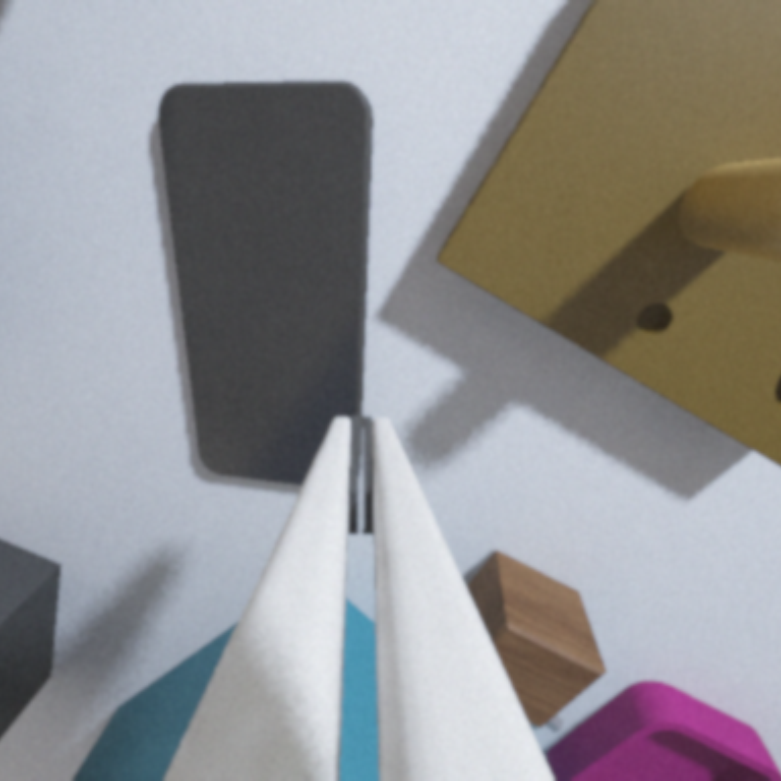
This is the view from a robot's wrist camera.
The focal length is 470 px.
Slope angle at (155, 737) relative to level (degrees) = 90
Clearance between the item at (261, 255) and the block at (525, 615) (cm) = 7.0
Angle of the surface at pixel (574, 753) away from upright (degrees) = 0
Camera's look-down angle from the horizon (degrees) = 67
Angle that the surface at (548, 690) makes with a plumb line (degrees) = 90
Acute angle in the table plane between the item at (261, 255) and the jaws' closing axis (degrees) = 88
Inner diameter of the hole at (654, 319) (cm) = 1.0
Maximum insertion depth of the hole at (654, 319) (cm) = 0.7
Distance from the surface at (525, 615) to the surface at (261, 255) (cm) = 16.9
